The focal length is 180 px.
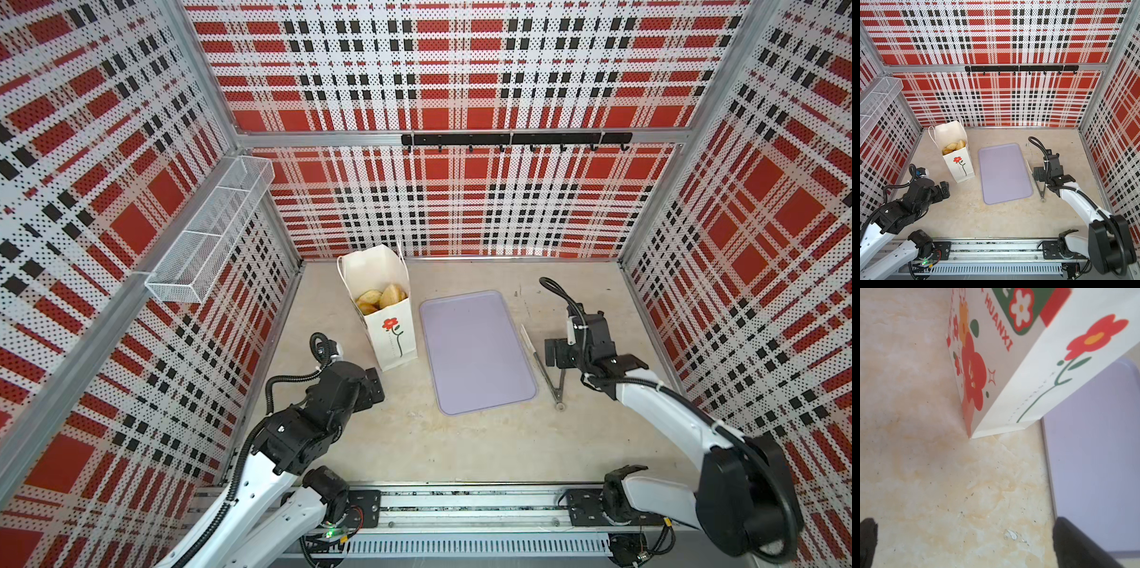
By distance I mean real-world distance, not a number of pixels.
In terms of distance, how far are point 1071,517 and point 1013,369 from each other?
0.27m

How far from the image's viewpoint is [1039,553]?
0.28 metres

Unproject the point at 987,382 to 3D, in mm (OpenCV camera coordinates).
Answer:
(-15, -46, 195)

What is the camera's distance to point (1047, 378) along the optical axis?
0.18m

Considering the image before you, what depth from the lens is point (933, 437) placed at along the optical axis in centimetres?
27.9

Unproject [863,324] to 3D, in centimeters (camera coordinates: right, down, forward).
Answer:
(-25.2, -18.1, 29.4)

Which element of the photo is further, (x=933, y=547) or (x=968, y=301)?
(x=933, y=547)

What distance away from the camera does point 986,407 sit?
0.693 feet

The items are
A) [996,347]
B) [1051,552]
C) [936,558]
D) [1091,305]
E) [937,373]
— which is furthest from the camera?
[937,373]

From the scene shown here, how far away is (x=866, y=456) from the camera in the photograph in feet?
0.77

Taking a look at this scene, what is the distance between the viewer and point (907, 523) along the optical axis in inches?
9.04

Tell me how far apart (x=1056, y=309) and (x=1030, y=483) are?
255 mm

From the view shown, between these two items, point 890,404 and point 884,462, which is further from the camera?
point 890,404

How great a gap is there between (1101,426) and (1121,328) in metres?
0.29

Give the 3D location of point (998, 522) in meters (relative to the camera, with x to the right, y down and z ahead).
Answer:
(-0.004, 0.131, 0.277)

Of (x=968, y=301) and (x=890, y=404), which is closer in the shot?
(x=968, y=301)

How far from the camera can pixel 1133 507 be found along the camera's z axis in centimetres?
37.0

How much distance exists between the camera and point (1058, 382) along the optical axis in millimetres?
195

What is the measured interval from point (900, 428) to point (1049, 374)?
224 millimetres

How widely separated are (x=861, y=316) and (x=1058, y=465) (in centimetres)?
44.3

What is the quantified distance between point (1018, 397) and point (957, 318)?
15.0 cm

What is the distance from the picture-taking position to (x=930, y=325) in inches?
13.61

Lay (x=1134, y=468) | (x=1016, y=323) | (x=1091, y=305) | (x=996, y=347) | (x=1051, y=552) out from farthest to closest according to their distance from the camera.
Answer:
(x=1134, y=468) > (x=1051, y=552) > (x=996, y=347) > (x=1016, y=323) > (x=1091, y=305)
